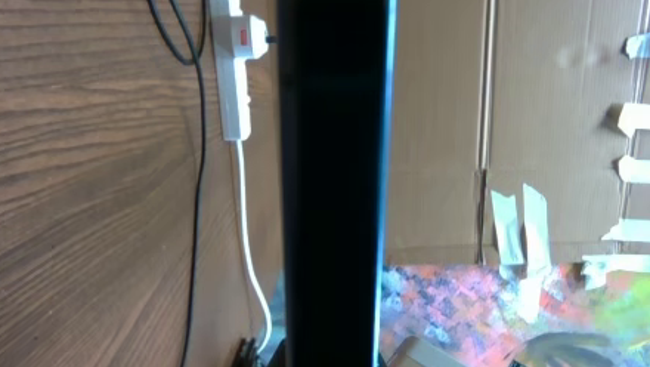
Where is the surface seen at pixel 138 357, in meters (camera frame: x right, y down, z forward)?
(-0.139, 0.130, 0.357)

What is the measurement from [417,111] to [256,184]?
0.382 meters

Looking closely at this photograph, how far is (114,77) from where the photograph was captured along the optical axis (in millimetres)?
335

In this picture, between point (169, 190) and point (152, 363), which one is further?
point (169, 190)

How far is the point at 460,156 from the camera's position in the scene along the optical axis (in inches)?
39.33

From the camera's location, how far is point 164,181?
418mm

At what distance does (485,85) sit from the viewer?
956 millimetres

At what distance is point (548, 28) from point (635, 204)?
0.432 meters

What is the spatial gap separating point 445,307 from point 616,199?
1.450 ft

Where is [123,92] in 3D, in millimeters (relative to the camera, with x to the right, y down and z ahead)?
(-145, -65, 349)

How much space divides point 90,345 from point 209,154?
0.281m

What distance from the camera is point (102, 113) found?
318 mm

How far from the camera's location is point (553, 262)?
3.478ft

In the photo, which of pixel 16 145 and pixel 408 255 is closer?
pixel 16 145

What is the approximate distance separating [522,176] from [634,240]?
12.07 inches

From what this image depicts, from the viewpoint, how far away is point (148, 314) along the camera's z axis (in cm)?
37.7

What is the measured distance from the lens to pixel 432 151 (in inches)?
39.35

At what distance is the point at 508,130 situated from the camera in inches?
38.56

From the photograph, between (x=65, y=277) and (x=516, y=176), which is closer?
(x=65, y=277)

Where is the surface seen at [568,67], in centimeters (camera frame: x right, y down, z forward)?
(48.2, -23.0, 94.1)

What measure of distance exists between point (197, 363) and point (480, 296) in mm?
785

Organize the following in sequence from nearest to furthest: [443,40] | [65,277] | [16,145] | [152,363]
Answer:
1. [16,145]
2. [65,277]
3. [152,363]
4. [443,40]

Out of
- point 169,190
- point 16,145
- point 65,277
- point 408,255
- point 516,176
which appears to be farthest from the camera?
point 408,255
